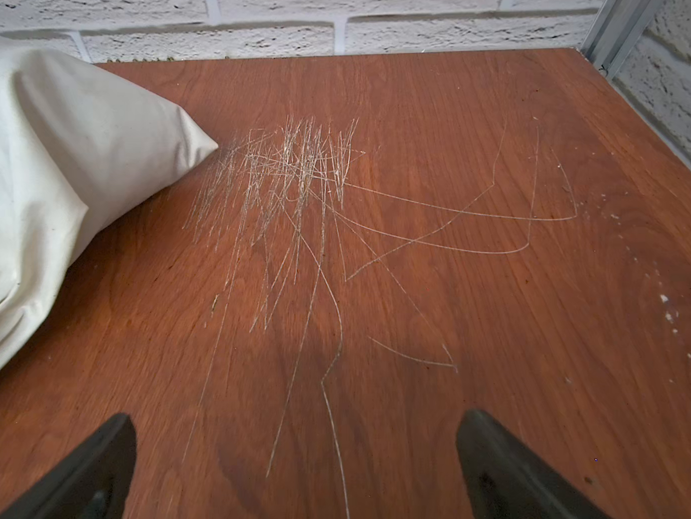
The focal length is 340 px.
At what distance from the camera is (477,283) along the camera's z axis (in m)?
0.211

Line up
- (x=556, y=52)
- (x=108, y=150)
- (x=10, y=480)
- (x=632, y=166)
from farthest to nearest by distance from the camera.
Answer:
(x=556, y=52), (x=632, y=166), (x=108, y=150), (x=10, y=480)

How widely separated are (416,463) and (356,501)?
3.0 centimetres

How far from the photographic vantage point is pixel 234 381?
0.169 metres

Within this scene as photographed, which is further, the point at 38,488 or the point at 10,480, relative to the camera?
the point at 10,480

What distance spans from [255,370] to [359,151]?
17.9cm

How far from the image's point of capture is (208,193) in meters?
0.240

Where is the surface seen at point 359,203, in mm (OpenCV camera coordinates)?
(8, -38, 241)

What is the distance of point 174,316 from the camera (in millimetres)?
185

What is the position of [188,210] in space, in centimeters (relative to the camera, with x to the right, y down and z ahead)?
(-11.5, -3.3, 23.0)

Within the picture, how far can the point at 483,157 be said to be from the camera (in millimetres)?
276

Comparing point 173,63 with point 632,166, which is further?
point 173,63

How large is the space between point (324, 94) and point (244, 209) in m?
0.151

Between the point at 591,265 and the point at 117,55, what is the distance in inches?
20.07

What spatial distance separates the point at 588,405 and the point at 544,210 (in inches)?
4.69

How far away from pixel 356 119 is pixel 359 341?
0.192 meters

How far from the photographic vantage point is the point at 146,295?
0.628 feet

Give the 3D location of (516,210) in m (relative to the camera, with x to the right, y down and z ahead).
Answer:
(0.113, -0.032, 0.246)

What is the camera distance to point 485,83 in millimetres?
337

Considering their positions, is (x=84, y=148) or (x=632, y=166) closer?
(x=84, y=148)

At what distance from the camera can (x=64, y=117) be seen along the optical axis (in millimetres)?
155

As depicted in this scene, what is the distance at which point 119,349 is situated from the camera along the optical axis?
0.173m

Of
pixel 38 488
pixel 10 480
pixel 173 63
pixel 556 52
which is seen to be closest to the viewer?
pixel 38 488
